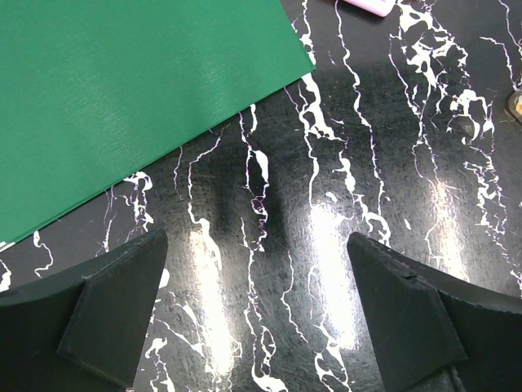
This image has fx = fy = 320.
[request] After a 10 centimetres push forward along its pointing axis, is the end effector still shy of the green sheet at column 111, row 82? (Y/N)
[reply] Y
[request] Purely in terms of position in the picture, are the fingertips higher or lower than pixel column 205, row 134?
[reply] lower
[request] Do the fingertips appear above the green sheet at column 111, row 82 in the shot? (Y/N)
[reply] N
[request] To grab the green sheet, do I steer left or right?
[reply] left
